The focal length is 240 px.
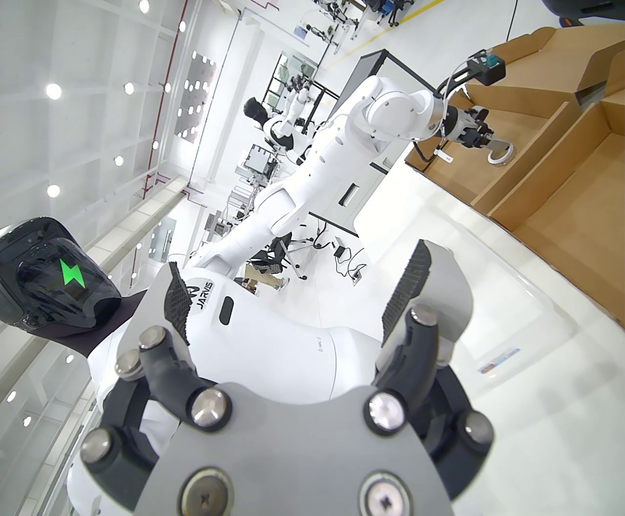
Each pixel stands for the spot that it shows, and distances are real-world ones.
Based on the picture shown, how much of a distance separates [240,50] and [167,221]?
12.484 ft

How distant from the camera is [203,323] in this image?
0.403 metres

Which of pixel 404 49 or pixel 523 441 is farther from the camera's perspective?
pixel 404 49

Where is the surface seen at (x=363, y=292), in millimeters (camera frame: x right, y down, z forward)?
(543, 362, 2004)

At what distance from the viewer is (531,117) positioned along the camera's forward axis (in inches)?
16.52

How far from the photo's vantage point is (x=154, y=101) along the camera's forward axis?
427.1cm

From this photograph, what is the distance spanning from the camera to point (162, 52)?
3.894 metres

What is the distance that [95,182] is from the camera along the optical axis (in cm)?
375.0

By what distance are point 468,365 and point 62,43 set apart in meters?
4.379

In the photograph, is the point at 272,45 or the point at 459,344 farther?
the point at 272,45

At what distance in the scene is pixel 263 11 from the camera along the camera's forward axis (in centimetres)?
396.6

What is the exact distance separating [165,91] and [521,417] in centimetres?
596.1

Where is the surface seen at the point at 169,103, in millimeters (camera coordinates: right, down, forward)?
(-2536, -2870, 4508)

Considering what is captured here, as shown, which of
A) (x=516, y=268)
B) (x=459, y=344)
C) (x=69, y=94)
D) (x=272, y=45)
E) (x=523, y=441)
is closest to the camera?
(x=523, y=441)

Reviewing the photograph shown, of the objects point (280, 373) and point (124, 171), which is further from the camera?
point (124, 171)

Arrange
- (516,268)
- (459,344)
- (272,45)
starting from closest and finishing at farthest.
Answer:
(516,268), (459,344), (272,45)

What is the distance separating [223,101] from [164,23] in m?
1.475

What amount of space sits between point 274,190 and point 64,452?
6.031 m

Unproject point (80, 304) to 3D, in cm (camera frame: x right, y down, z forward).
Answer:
(-37.9, 9.4, 40.0)

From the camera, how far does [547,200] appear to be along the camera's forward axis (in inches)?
13.80

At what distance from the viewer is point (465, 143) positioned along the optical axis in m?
0.427

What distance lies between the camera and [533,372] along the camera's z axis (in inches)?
11.50

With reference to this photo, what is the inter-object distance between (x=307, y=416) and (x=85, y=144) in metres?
4.736
